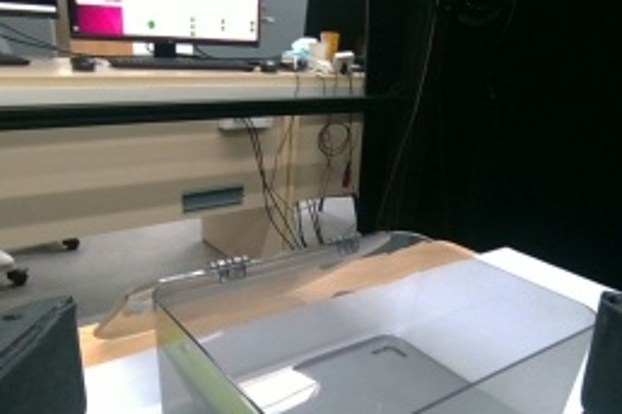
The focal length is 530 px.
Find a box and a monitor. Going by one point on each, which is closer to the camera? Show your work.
Box: at (372, 359), depth ~ 43.4 cm
Monitor: at (165, 20), depth ~ 165.2 cm
Depths: 43.4 < 165.2
Closer: box
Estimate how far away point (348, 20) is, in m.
1.94
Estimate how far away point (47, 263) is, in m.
2.02
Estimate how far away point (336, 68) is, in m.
1.74
